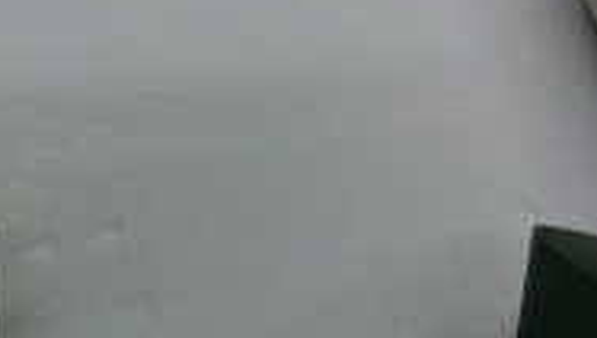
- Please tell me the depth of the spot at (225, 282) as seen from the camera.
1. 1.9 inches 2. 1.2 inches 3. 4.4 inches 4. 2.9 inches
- 3.
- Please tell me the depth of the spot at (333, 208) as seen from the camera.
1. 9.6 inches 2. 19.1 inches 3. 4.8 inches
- 3.
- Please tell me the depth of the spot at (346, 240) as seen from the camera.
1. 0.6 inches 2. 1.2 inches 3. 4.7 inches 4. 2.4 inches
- 3.
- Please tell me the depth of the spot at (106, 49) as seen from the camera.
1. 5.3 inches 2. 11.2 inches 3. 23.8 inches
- 1.
